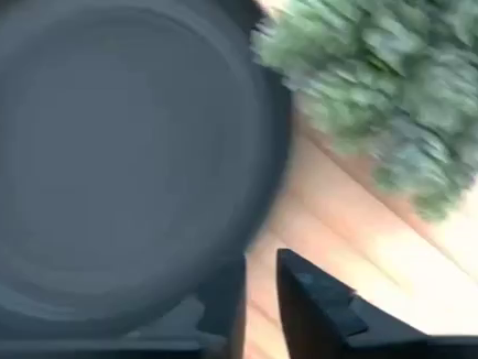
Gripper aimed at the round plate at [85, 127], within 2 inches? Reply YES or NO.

NO

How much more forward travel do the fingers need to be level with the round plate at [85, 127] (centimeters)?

14.1 centimeters

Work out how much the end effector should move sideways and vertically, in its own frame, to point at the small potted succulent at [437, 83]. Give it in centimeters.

4.9 centimeters to the right, then 5.2 centimeters up

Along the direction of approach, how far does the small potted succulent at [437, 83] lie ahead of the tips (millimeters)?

12 millimeters

